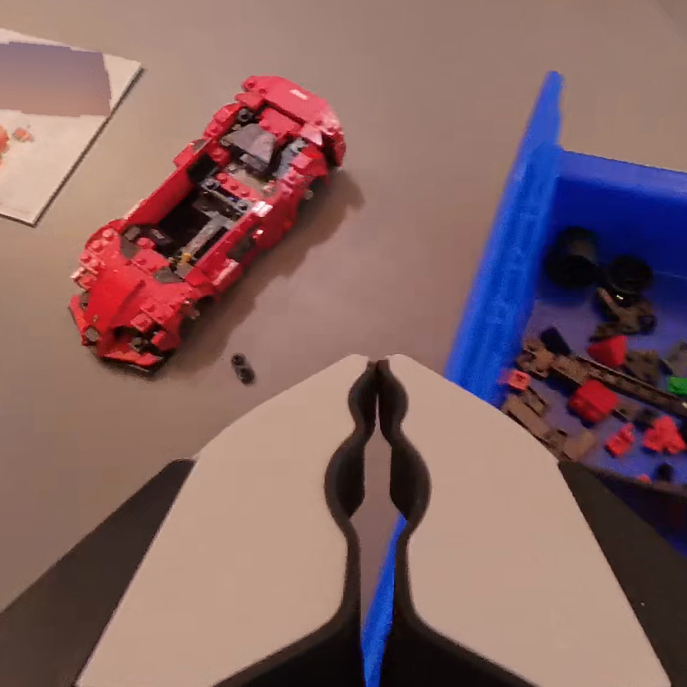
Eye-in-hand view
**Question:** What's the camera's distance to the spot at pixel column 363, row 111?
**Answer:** Approx. 37.6 centimetres

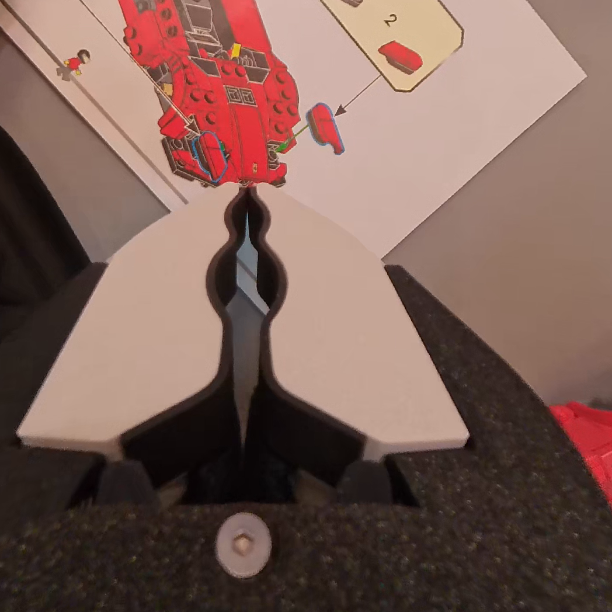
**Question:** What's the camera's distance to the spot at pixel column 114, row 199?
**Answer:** Approx. 13.5 centimetres

